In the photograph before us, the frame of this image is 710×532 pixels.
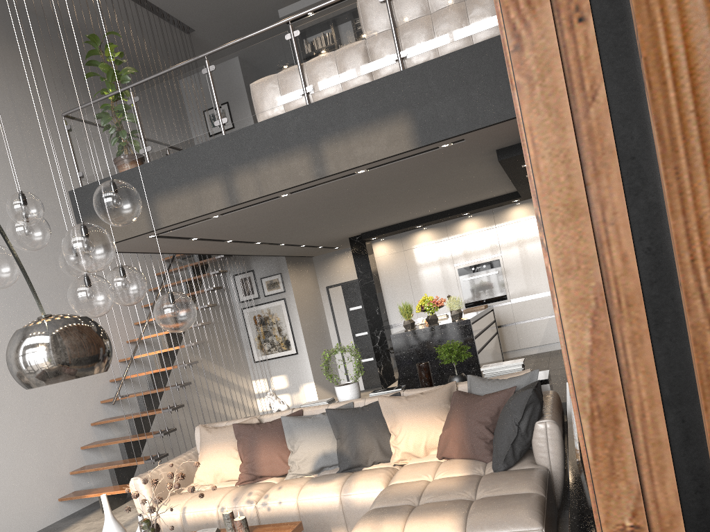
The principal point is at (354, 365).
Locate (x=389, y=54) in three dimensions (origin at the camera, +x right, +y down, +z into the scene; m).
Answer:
(0.27, -2.47, 4.82)

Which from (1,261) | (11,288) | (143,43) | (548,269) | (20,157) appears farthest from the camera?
(143,43)

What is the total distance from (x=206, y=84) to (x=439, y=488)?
4102mm

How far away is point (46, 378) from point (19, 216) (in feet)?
4.86

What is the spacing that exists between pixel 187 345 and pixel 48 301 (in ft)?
5.27

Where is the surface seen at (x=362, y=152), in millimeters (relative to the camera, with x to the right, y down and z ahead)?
(65, -1722, 4926)

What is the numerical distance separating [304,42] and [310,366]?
6.06 meters

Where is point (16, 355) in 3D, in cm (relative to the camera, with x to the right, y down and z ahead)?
(-105, -3, 188)

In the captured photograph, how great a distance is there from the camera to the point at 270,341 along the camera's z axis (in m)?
10.6

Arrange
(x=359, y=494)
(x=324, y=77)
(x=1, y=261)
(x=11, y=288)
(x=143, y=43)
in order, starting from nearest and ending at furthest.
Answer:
1. (x=1, y=261)
2. (x=359, y=494)
3. (x=324, y=77)
4. (x=11, y=288)
5. (x=143, y=43)

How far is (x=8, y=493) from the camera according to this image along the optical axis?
19.9ft

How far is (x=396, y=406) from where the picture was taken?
444cm

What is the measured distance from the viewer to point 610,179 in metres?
0.57

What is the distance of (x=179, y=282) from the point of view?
8441mm

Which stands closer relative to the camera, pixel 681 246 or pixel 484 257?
pixel 681 246

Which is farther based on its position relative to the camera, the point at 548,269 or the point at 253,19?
the point at 253,19

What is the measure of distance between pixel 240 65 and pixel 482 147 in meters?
2.20

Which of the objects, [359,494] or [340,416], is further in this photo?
[340,416]

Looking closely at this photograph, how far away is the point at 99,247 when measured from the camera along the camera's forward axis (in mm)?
2837

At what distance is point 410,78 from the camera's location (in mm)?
4718

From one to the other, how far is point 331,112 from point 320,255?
21.0 feet

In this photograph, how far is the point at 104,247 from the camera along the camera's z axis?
9.36 feet

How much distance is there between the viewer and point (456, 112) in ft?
15.2
